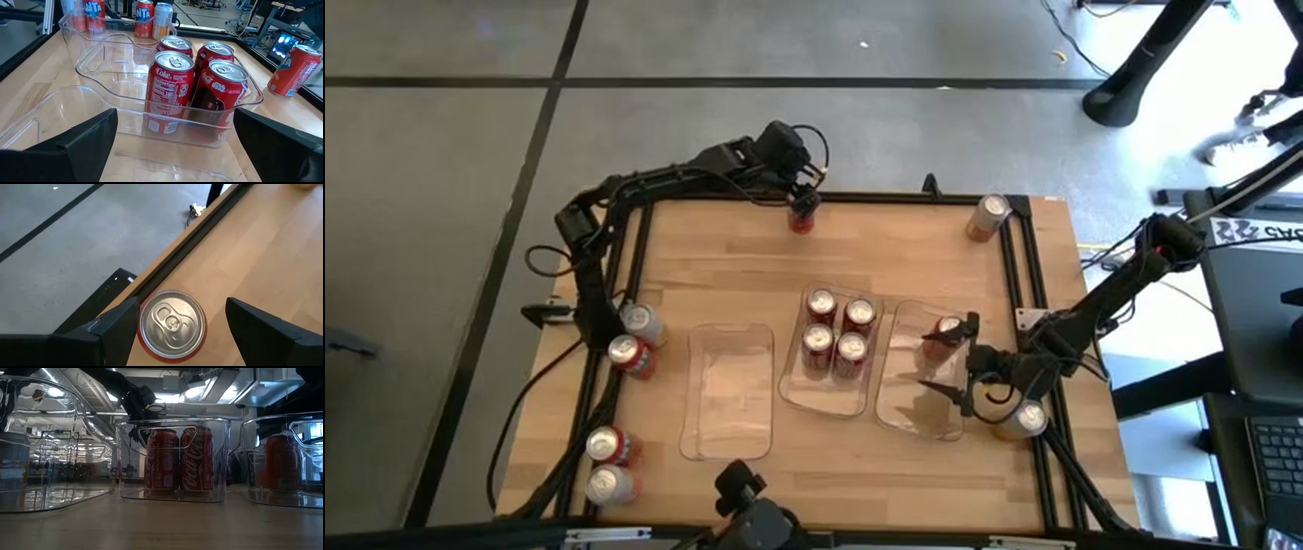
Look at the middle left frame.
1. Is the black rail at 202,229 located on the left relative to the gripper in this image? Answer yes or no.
No.
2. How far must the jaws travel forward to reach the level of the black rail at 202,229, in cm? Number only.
20.2
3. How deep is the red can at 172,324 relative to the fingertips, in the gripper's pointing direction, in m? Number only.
0.012
